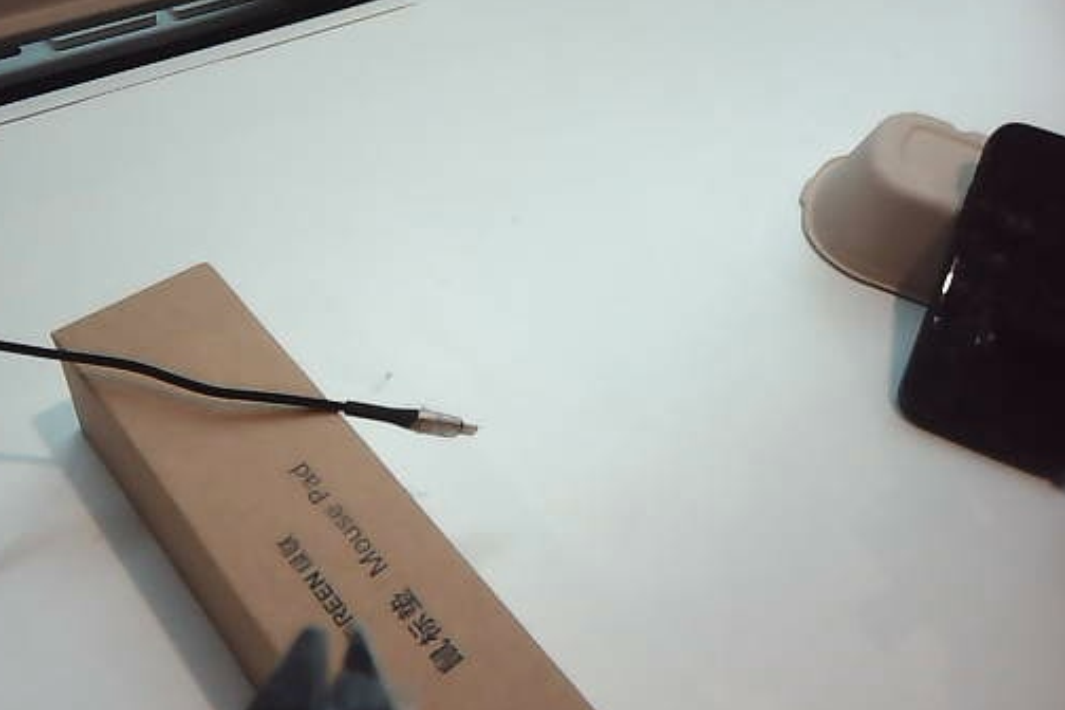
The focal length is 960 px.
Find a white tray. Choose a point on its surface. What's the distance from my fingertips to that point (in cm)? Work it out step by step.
Where the fingertips would meet: pixel (334, 666), depth ≈ 9.5 cm
White tray: pixel (892, 201), depth ≈ 49.8 cm
Forward = object depth - fingertip depth = 49.8 - 9.5 = 40.3 cm
Right of the fingertips ≈ 24.9 cm
Down from the fingertips ≈ -7.9 cm
Total distance = √(forward² + right² + down²) = √(40.3² + 24.9² + (-7.9)²) = 48.0 cm
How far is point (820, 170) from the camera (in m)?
0.57
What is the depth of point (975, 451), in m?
0.44
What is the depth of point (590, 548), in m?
0.39
